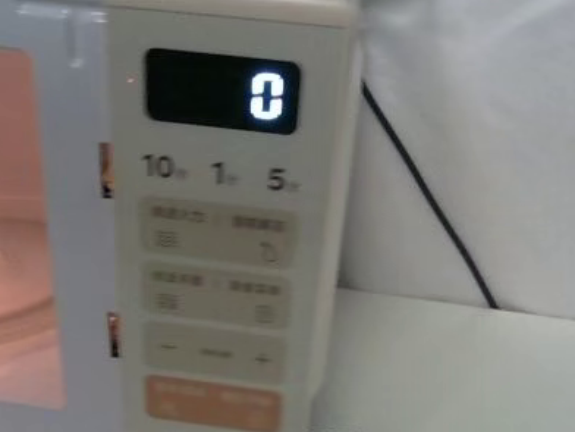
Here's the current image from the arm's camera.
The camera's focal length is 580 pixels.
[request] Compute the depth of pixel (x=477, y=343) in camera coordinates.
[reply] 46.9 cm
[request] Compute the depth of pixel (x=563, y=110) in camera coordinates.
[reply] 44.9 cm
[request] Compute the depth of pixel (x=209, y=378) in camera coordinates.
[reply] 23.6 cm
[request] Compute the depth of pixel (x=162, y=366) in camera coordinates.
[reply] 23.6 cm
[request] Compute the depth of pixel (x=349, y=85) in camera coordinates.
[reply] 19.5 cm
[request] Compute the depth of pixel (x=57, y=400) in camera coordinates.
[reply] 26.2 cm
